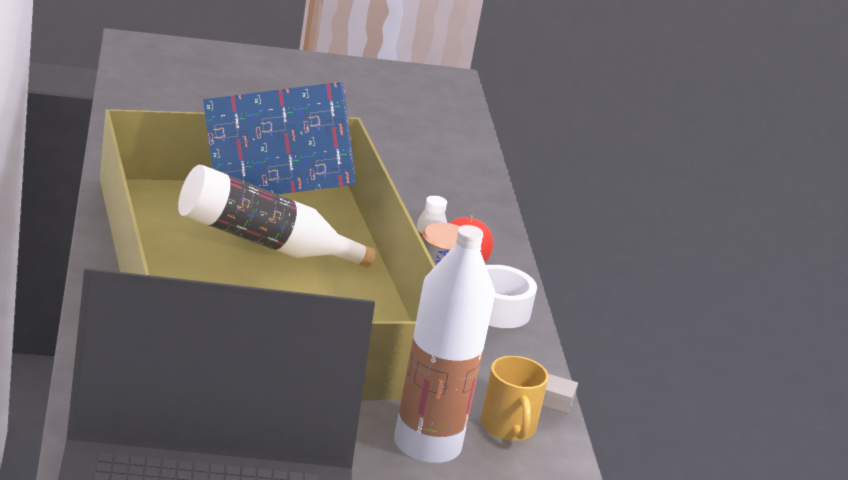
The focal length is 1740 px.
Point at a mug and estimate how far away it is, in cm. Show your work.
Location: (514, 398)
Edges: (505, 439), (523, 357)
Size in pixels = √((523 − 505)² + (439 − 357)²) = 84 px
Actual size ≈ 11.2 cm
Depth = focal length × actual size ÷ size in pixels = 1740 × 11.2 ÷ 84 = 232.0 cm
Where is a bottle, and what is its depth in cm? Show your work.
Location: (264, 217)
Edges: (183, 186), (373, 260)
Size in pixels = √((373 − 183)² + (260 − 186)²) = 204 px
Actual size ≈ 30.7 cm
Depth = focal length × actual size ÷ size in pixels = 1740 × 30.7 ÷ 204 = 261.9 cm
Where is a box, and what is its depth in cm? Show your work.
Location: (283, 138)
Edges: (210, 150), (349, 133)
Size in pixels = √((349 − 210)² + (150 − 133)²) = 140 px
Actual size ≈ 20.6 cm
Depth = focal length × actual size ÷ size in pixels = 1740 × 20.6 ÷ 140 = 256.0 cm
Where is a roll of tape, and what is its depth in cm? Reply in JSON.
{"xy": [511, 296], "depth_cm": 249.6}
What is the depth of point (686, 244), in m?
4.885
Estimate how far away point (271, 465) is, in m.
2.116
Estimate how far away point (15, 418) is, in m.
3.681
